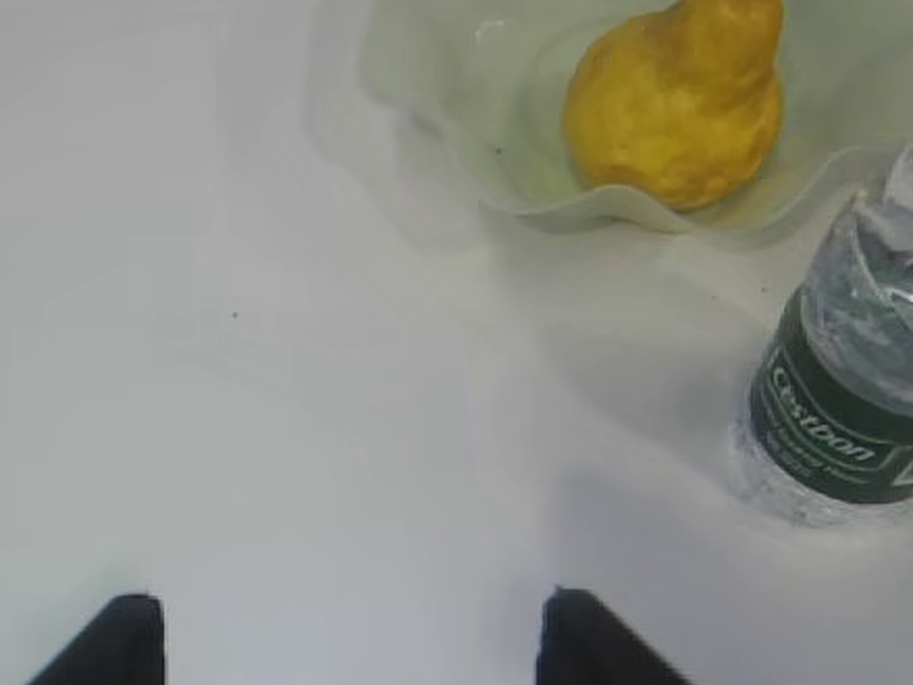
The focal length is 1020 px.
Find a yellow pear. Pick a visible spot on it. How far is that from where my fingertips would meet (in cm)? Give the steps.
Where the fingertips would meet: pixel (349, 663), depth ~ 12.0 cm
Yellow pear: pixel (672, 107), depth ~ 34.0 cm
Forward = object depth - fingertip depth = 34.0 - 12.0 = 22.0 cm
Right of the fingertips ~ 11.1 cm
Down from the fingertips ~ -12.6 cm
Distance = sqrt(forward**2 + right**2 + down**2) = sqrt(22.0**2 + 11.1**2 + (-12.6)**2) = 27.7 cm
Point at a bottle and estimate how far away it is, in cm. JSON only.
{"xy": [872, 392], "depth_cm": 25.5}
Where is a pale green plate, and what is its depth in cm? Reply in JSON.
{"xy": [487, 17], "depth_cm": 43.4}
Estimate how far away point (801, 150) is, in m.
0.387
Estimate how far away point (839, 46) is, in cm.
40.2
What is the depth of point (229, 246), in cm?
40.4
